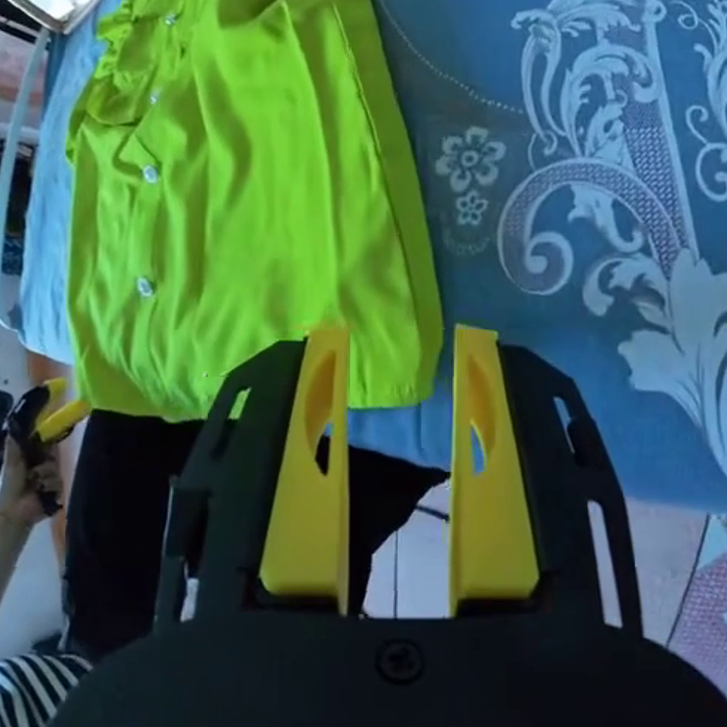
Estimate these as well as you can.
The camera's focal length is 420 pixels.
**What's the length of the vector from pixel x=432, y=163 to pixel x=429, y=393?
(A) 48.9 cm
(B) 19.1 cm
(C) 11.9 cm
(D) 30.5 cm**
(C) 11.9 cm

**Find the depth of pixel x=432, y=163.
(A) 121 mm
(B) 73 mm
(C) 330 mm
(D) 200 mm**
(D) 200 mm

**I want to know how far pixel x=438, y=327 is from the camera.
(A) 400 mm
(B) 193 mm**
(B) 193 mm

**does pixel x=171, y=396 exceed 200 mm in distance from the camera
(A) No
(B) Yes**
(B) Yes

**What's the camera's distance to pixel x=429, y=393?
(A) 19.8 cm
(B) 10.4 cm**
(A) 19.8 cm

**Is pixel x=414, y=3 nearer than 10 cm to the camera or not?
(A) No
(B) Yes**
(A) No

